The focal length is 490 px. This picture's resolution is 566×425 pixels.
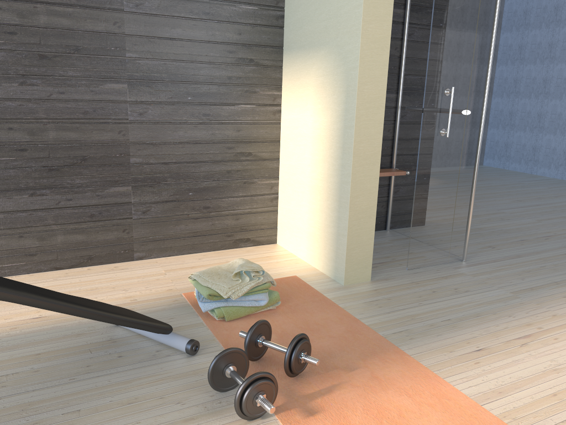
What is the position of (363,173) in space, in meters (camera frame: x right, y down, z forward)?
(0.46, -0.22, 2.78)

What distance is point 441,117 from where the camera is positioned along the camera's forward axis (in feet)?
9.81

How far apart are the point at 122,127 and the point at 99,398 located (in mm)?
1703

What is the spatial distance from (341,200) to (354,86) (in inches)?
25.4

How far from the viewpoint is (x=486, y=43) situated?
9.91 feet

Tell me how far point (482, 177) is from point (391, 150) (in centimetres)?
364

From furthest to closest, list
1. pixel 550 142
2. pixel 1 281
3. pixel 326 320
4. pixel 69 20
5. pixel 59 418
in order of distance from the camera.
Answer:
pixel 550 142 → pixel 69 20 → pixel 326 320 → pixel 59 418 → pixel 1 281

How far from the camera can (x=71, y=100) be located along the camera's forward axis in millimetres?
2808

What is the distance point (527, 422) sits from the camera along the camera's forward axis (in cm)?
173

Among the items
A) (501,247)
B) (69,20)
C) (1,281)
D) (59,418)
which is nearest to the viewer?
(1,281)

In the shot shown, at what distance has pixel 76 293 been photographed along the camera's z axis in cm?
266

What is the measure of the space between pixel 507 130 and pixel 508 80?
2.59 feet

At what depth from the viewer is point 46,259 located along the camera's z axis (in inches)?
116

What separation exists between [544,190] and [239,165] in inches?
180

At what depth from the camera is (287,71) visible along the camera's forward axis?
330 cm

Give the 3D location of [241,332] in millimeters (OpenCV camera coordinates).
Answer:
(-177, 508, 2082)

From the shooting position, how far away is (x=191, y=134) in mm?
3170

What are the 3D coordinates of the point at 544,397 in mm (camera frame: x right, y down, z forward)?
(1002, 709, 1881)

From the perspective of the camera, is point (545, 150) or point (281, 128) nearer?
point (281, 128)

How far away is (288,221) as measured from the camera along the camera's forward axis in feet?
11.4

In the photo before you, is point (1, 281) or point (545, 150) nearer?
point (1, 281)

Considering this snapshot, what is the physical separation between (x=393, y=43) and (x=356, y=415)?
9.48ft

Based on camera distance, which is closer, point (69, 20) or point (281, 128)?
point (69, 20)
